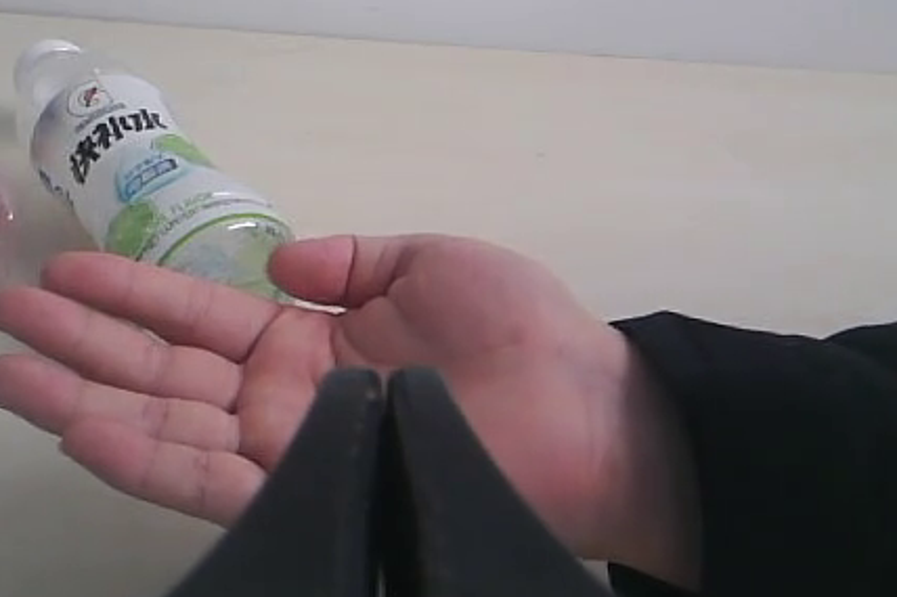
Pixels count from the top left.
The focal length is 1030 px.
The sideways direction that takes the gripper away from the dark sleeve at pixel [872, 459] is left.
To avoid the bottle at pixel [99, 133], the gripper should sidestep right.
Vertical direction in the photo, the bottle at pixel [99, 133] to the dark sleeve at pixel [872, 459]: down.
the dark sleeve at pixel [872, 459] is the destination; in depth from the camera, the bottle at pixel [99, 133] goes closer
